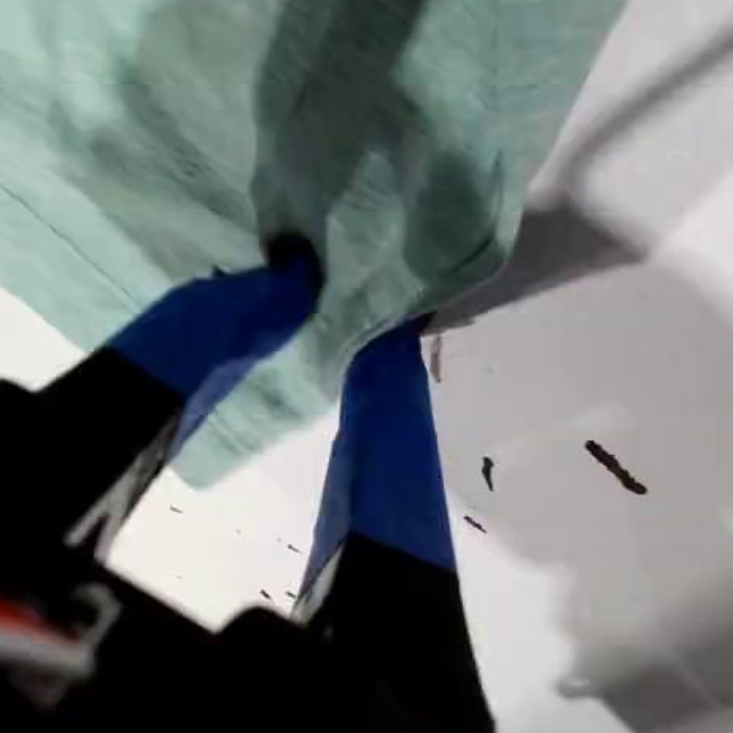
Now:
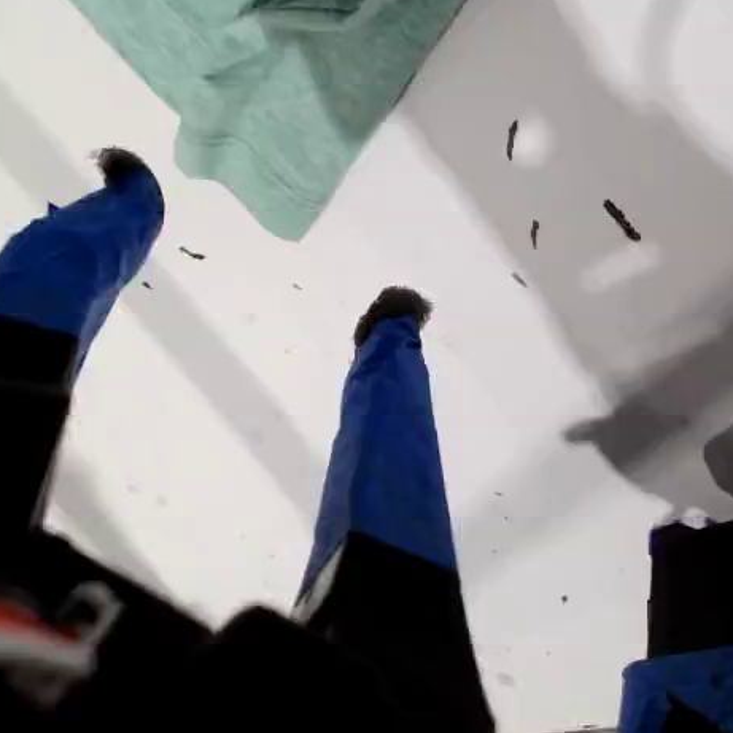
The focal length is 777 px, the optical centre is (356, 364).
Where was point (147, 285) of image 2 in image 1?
out of view
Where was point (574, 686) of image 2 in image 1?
out of view
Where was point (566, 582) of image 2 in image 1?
out of view
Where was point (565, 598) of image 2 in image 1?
out of view
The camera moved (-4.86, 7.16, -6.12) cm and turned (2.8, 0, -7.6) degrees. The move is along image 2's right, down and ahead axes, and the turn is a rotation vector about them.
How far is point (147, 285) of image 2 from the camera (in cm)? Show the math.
In image 1: out of view, so can't triangulate
Depth by eye ≈ 28.9 cm
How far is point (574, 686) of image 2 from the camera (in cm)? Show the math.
In image 1: out of view, so can't triangulate
Depth by eye ≈ 32.8 cm
